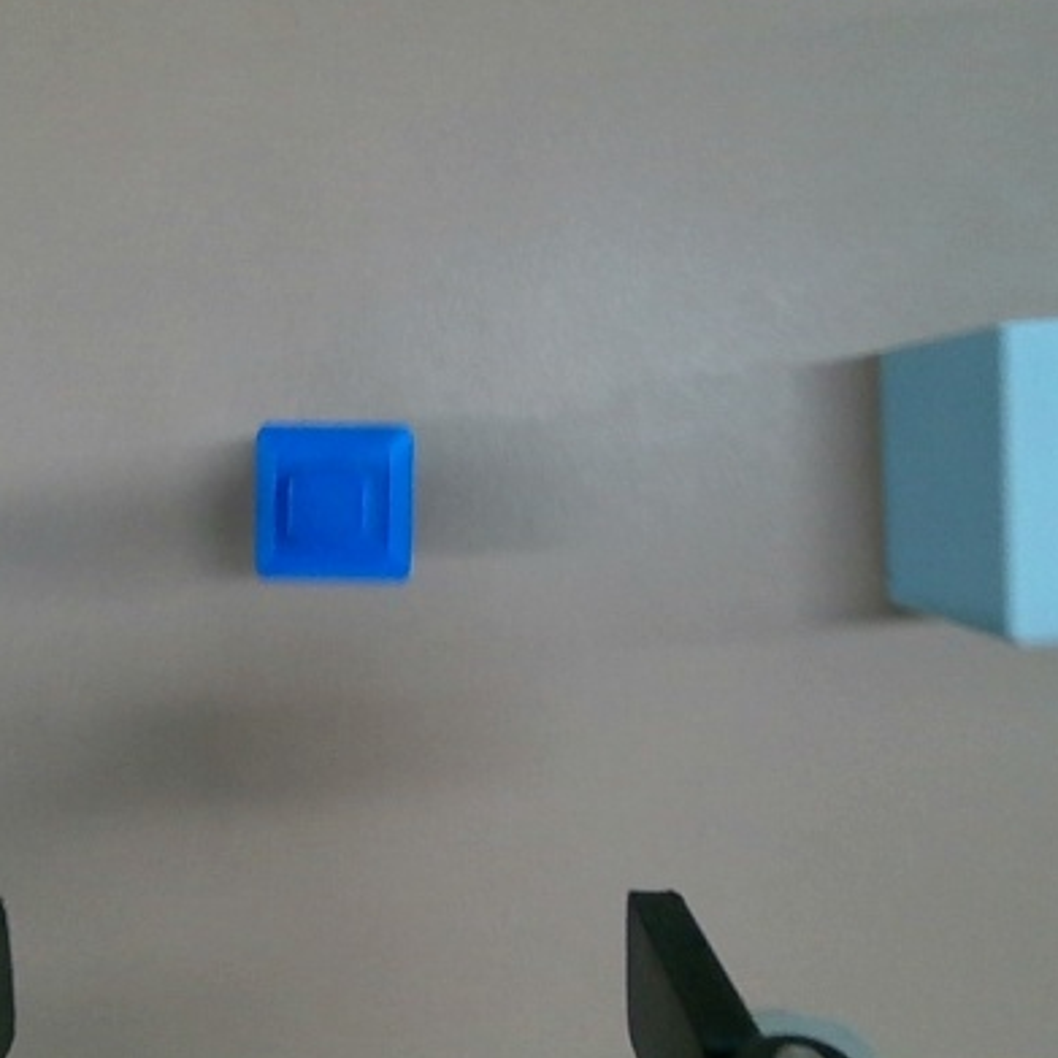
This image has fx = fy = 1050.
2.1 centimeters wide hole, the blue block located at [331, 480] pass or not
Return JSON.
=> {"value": false}
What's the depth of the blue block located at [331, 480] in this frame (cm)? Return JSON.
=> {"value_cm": 30.0}
